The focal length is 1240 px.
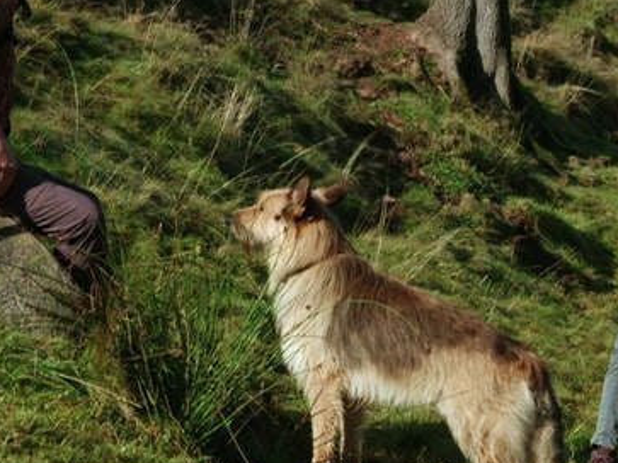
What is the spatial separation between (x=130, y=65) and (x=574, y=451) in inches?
196

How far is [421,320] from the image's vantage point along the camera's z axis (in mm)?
5657

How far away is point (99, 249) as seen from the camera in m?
5.97

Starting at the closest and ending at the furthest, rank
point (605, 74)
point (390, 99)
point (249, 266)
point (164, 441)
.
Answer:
point (164, 441), point (249, 266), point (390, 99), point (605, 74)

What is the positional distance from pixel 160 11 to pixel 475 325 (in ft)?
21.9

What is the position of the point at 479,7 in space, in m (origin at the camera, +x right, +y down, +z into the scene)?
(1.79, -2.36, 13.01)

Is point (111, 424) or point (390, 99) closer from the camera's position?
point (111, 424)

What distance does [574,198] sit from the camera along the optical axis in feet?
39.3

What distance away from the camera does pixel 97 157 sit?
874 centimetres

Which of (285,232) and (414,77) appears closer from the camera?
(285,232)

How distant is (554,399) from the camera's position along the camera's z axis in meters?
5.52

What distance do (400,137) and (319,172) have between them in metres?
1.52

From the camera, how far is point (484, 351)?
216 inches

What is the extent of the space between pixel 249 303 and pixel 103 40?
4349 mm

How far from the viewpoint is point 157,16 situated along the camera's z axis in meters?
11.2

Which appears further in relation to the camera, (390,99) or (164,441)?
(390,99)

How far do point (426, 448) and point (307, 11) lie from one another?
281 inches

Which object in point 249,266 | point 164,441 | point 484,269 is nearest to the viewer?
point 164,441

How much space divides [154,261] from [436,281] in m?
3.40

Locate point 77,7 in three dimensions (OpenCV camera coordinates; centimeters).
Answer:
(-201, -194, 1084)

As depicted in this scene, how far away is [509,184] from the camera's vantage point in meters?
11.6

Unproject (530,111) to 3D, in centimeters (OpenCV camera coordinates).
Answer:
(233, -126, 1299)

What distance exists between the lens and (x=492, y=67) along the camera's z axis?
12854mm
